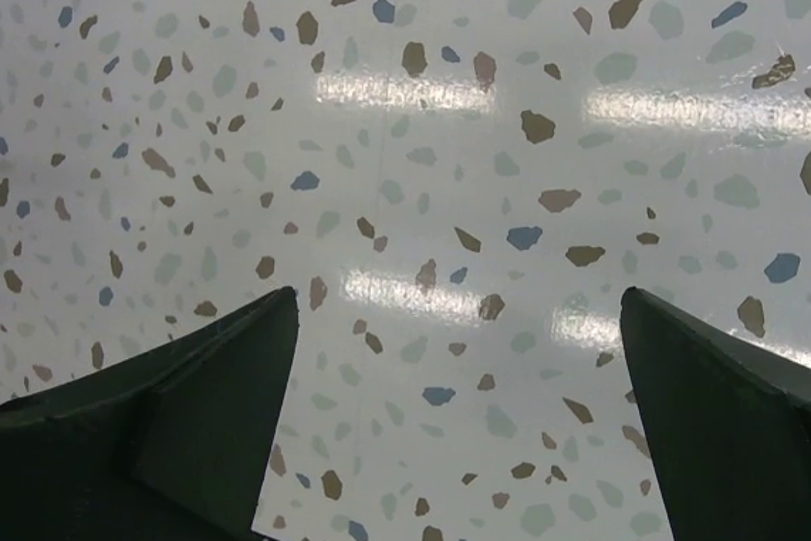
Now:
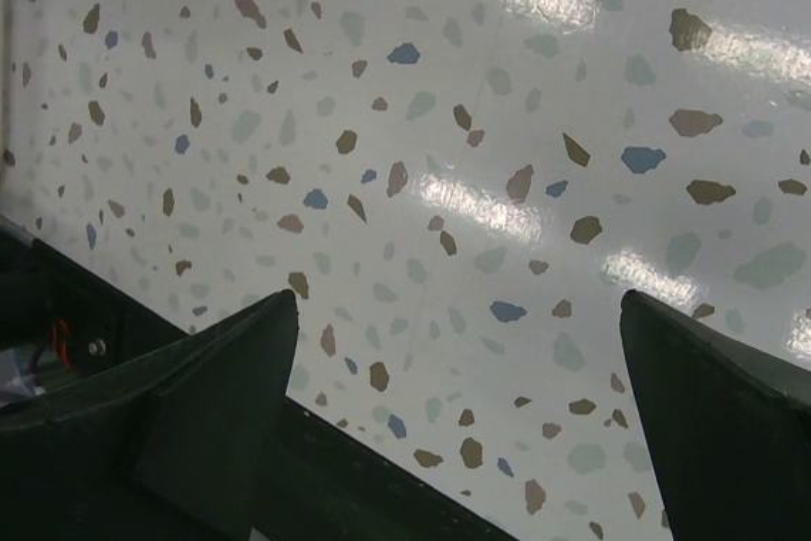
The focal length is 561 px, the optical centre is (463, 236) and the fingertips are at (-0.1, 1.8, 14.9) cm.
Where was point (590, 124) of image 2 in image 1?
[475, 215]
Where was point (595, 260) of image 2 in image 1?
[504, 332]
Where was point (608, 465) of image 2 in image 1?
[558, 520]
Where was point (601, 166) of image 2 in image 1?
[492, 249]
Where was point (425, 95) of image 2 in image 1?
[330, 214]
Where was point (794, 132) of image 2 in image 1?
[637, 194]
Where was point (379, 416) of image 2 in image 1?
[339, 526]
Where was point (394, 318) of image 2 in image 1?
[336, 424]
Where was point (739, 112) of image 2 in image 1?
[591, 185]
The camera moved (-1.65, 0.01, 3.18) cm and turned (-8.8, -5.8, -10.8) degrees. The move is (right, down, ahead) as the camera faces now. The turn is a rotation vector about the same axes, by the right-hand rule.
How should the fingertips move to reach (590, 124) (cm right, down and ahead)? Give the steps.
Match in image 1: (475, 215)
Lens distortion: small
Without the rotation = (475, 215) rotated by (8.8, 5.8, 10.8) degrees = (545, 136)
Disparity in x = 545 - 590 = -45 px
Pixels from centre = 545 - 463 = 82 px
Depth = (focal length · move right - pixels from centre · move ahead) / disparity = (561 · (-1.65) - 82 · 3.18) / (-45) = (-925.65 - 260.76) / (-45) = -1186.41 / (-45) = 26.4 cm
Right of the camera = (x - centre x) · depth / focal length = (590 - 463) · 26.4 / 561 = 6.0 cm
Down from the camera = (y - centre y) · depth / focal length = (124 - 236) · 26.4 / 561 = -5.3 cm
From the fingertips = (right, down, depth) - fingertips = (6.0, -5.3, 26.4) - (-0.1, 1.8, 14.9) = (6.1, -7.1, 11.5) cm
Is that point where the fingertips would close? no
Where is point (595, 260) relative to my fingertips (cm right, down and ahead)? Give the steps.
Match in image 1: (504, 332)
Lens distortion: small
Without the rotation = (504, 332) rotated by (8.8, 5.8, 10.8) degrees = (550, 257)
Disparity in x = 550 - 595 = -45 px
Pixels from centre = 550 - 463 = 87 px
Depth = (focal length · move right - pixels from centre · move ahead) / disparity = (561 · (-1.65) - 87 · 3.18) / (-45) = (-925.65 - 276.66) / (-45) = -1202.31 / (-45) = 26.7 cm
Right of the camera = (x - centre x) · depth / focal length = (595 - 463) · 26.7 / 561 = 6.3 cm
Down from the camera = (y - centre y) · depth / focal length = (260 - 236) · 26.7 / 561 = 1.1 cm
From the fingertips = (right, down, depth) - fingertips = (6.3, 1.1, 26.7) - (-0.1, 1.8, 14.9) = (6.4, -0.7, 11.8) cm
Is that point where the fingertips would close? no
